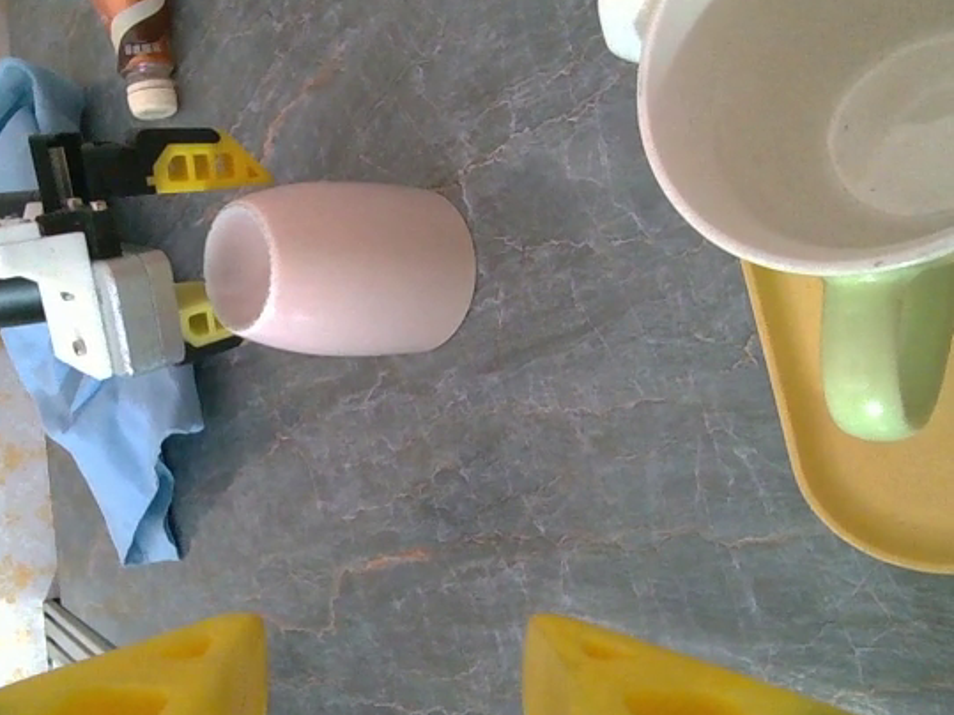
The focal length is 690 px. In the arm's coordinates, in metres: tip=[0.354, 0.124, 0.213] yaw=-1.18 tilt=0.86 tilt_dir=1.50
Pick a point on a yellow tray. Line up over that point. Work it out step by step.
Yellow tray: pixel (885, 496)
Going straight down, the gripper lands at: (808, 451)
Gap right in the picture: about 0.019 m
Gap up in the picture: about -0.013 m
Picture right, in the arm's axes = (cos(yaw), sin(yaw)) = (cos(-1.18), sin(-1.18)) = (0.381, -0.925)
Picture up, in the arm's axes = (-sin(yaw), cos(yaw)) = (0.925, 0.381)
Move = gap right * picture right + gap up * picture up = 0.019 * (0.381, -0.925) + (-0.013) * (0.925, 0.381) = (-0.005, -0.023) m
New position = tip + move = (0.354, 0.124) + (-0.005, -0.023) = (0.349, 0.101) m
Length of the move = sqrt((-0.005)^2 + (-0.023)^2) = 0.024 m
Already lined up (within 0.02 m)? 0.024 >= 0.02, so no
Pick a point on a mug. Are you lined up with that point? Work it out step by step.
Mug: pixel (319, 268)
Going straight down, the gripper lands at: (808, 451)
Gap right in the picture: about -0.153 m
Gap up in the picture: about 0.062 m
Picture right, in the arm's axes = (cos(yaw), sin(yaw)) = (cos(-1.18), sin(-1.18)) = (0.381, -0.925)
Picture up, in the arm's axes = (-sin(yaw), cos(yaw)) = (0.925, 0.381)
Move = gap right * picture right + gap up * picture up = -0.153 * (0.381, -0.925) + 0.062 * (0.925, 0.381) = (-0.001, 0.165) m
New position = tip + move = (0.354, 0.124) + (-0.001, 0.165) = (0.353, 0.289) m
Length of the move = sqrt((-0.001)^2 + 0.165^2) = 0.165 m
Lined up (within 0.02 m)? 0.165 >= 0.02, so no
